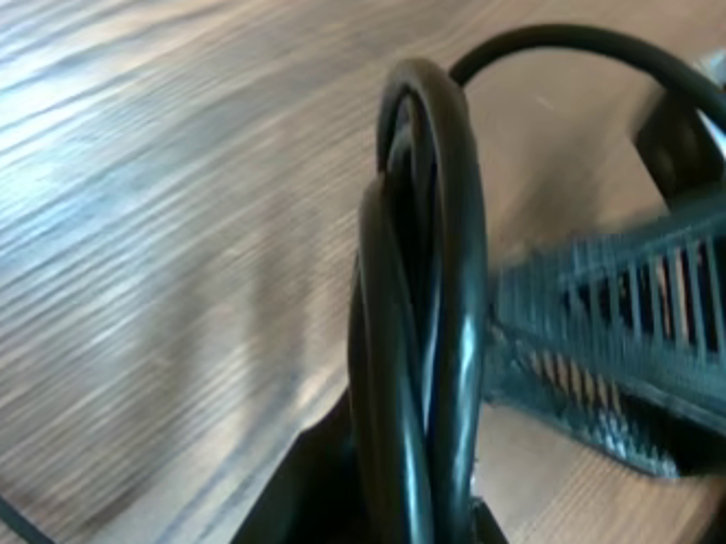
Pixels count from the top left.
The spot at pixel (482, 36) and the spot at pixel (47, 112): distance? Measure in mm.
About 173 mm.
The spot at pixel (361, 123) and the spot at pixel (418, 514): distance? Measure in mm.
About 217 mm.
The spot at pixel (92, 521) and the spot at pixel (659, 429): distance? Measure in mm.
About 175 mm.
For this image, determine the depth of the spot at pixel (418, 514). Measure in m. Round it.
Close to 0.07 m.
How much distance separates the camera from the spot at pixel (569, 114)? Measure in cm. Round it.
32 cm or so.
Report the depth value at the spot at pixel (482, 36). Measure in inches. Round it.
Estimated at 12 in.
